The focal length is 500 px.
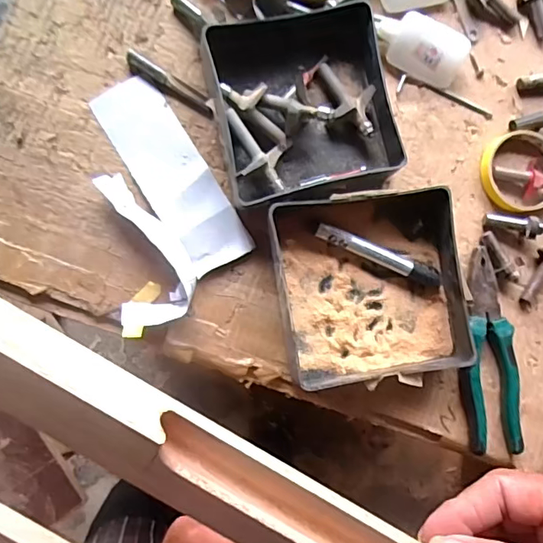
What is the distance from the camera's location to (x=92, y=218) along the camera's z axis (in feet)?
1.52

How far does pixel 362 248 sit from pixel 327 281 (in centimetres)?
4.6

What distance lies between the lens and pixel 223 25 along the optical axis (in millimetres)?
462

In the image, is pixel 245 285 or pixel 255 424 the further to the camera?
pixel 255 424

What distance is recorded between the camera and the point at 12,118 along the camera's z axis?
45.9 centimetres

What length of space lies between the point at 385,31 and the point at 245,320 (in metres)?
0.31

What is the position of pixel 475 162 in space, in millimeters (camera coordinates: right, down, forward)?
(207, -110, 505)

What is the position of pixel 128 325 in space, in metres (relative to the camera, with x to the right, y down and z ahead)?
(-0.125, 0.047, 0.434)

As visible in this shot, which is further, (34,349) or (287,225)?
(287,225)

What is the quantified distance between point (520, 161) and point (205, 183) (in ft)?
1.06

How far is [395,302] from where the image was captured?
48.6cm

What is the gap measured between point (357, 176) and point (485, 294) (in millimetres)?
170

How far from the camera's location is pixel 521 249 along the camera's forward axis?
50.7 centimetres

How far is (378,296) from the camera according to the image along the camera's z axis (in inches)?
19.06

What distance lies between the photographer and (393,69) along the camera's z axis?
50.5 centimetres

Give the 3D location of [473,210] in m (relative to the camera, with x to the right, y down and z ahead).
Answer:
(0.205, -0.062, 0.506)

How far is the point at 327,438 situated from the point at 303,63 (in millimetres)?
944

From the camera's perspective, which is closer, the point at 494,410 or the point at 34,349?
the point at 34,349

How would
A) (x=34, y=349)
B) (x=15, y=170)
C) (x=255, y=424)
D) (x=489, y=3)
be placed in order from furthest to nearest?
1. (x=255, y=424)
2. (x=489, y=3)
3. (x=15, y=170)
4. (x=34, y=349)

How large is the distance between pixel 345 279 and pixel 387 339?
2.79 inches

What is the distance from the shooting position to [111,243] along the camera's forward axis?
46.2 cm

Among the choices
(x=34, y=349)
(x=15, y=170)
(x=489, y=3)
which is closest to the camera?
(x=34, y=349)

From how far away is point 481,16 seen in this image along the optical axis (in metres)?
0.51
